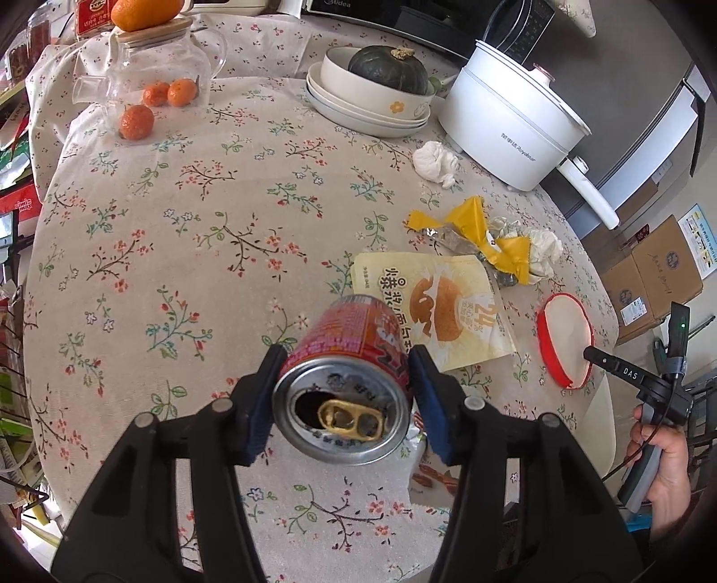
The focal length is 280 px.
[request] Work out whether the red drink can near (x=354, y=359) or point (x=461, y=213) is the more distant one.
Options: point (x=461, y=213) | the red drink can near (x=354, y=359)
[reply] point (x=461, y=213)
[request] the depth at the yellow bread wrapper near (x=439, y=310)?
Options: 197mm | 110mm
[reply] 197mm
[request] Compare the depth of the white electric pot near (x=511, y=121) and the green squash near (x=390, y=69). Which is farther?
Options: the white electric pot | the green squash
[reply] the white electric pot
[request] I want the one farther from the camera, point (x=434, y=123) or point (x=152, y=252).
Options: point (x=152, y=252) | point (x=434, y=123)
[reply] point (x=434, y=123)
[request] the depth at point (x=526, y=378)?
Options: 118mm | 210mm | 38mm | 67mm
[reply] 210mm
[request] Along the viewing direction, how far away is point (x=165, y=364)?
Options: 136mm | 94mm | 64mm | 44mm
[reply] 136mm
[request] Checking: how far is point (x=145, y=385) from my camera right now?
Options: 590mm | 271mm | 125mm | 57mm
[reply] 125mm
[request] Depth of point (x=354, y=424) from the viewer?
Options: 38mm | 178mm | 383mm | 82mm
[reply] 82mm
